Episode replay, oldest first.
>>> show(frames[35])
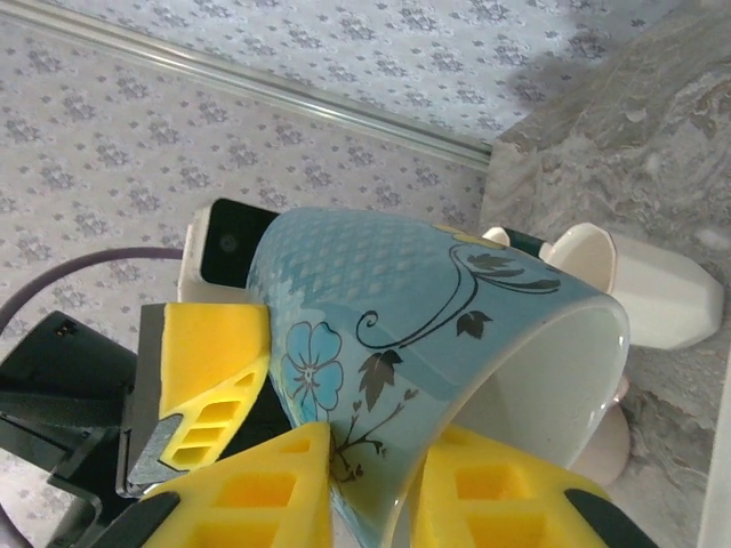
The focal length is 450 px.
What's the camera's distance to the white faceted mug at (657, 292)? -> I'd say 29.9 cm.
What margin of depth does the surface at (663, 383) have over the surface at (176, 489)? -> 29.8 cm.
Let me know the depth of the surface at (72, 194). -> Close to 68.7 cm.
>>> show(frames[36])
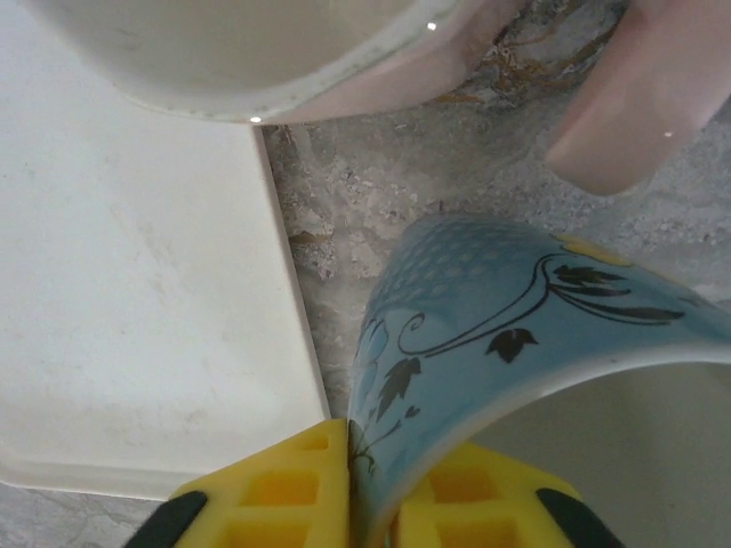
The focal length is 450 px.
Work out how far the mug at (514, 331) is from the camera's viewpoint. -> The depth is 6.4 cm.
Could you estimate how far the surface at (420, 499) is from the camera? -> Its depth is about 6.1 cm.
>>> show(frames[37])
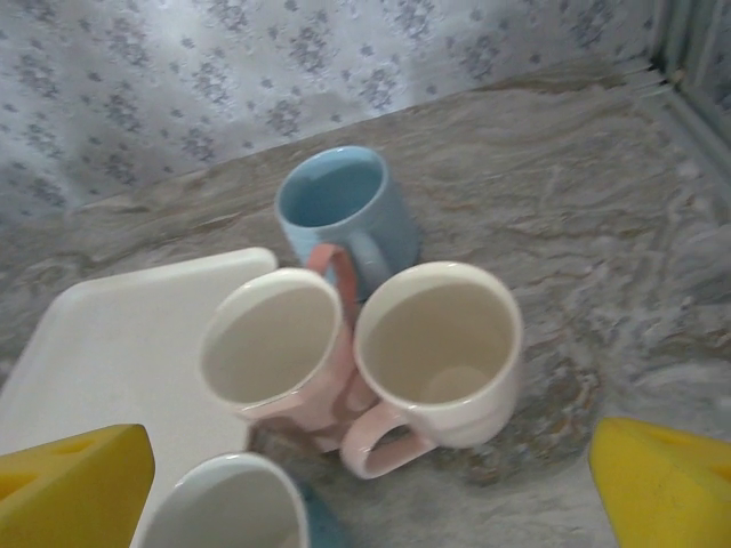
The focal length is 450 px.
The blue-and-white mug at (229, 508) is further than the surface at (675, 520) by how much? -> The blue-and-white mug at (229, 508) is farther by 15.5 cm.
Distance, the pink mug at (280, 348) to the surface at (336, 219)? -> Around 15.4 cm.
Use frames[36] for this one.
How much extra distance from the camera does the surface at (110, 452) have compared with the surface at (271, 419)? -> 4.9 cm, approximately.
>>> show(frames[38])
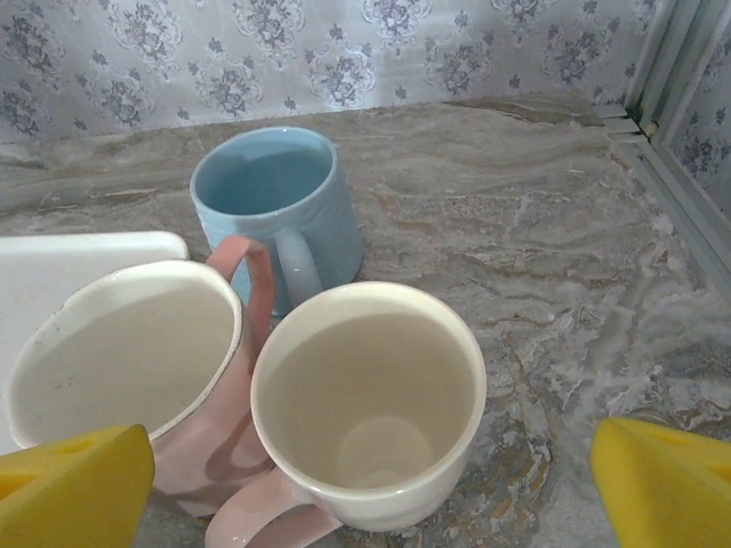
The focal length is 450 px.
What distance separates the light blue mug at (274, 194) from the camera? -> Approximately 32.0 cm.
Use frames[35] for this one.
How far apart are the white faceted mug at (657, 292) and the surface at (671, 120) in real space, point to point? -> It's about 21.7 cm.
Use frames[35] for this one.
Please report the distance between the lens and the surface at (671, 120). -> It's about 41.7 cm away.
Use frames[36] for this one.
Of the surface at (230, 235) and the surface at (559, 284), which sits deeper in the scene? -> I think the surface at (230, 235).
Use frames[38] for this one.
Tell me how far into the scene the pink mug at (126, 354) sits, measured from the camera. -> Roughly 19.3 cm from the viewpoint.
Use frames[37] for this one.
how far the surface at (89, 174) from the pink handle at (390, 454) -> About 56.0 cm apart.
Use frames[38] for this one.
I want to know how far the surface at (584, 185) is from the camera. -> About 36.1 cm from the camera.
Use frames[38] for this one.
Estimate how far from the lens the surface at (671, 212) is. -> I'd say 33.8 cm.
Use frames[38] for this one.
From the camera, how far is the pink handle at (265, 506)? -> It's about 14.2 cm away.
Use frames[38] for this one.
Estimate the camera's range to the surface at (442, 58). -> Close to 43.5 cm.
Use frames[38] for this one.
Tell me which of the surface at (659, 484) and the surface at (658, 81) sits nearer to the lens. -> The surface at (659, 484) is closer to the camera.
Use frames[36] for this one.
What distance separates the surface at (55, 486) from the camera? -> I'd estimate 29.1 cm.
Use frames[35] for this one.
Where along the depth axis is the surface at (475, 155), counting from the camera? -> That's 82.8 cm.
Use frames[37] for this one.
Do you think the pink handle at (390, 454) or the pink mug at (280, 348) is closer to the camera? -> The pink handle is nearer the lens.
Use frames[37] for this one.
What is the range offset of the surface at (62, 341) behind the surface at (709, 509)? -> Around 38.3 cm deeper.
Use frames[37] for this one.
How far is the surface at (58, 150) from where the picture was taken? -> Maybe 54.9 cm.
